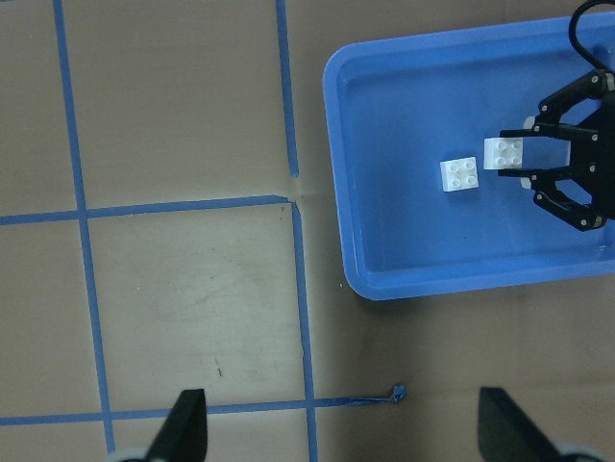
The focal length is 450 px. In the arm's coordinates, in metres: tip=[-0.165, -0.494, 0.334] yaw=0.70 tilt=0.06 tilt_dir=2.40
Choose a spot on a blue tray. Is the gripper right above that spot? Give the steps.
Blue tray: at (413, 103)
Where the gripper would land: (325, 266)
Offset right in the image: about 0.099 m
Offset up in the image: about 0.177 m
Image right, in the arm's axes = (cos(yaw), sin(yaw)) = (cos(0.70), sin(0.70)) = (0.765, 0.644)
Image up, in the arm's axes = (-sin(yaw), cos(yaw)) = (-0.644, 0.765)
Move = offset right * image right + offset up * image up = 0.099 * (0.765, 0.644) + 0.177 * (-0.644, 0.765) = (-0.038, 0.199) m
New position = tip + move = (-0.165, -0.494) + (-0.038, 0.199) = (-0.203, -0.295) m
Length of the move = sqrt((-0.038)^2 + 0.199^2) = 0.203 m
Lined up (within 0.02 m)? 0.203 >= 0.02, so no
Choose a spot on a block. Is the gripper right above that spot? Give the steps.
Block: at (459, 175)
Where the gripper would land: (325, 266)
Offset right in the image: about 0.143 m
Offset up in the image: about 0.097 m
Image right, in the arm's axes = (cos(yaw), sin(yaw)) = (cos(0.70), sin(0.70)) = (0.765, 0.644)
Image up, in the arm's axes = (-sin(yaw), cos(yaw)) = (-0.644, 0.765)
Move = offset right * image right + offset up * image up = 0.143 * (0.765, 0.644) + 0.097 * (-0.644, 0.765) = (0.047, 0.166) m
New position = tip + move = (-0.165, -0.494) + (0.047, 0.166) = (-0.118, -0.328) m
Length of the move = sqrt(0.047^2 + 0.166^2) = 0.173 m
Lined up (within 0.02 m)? 0.173 >= 0.02, so no
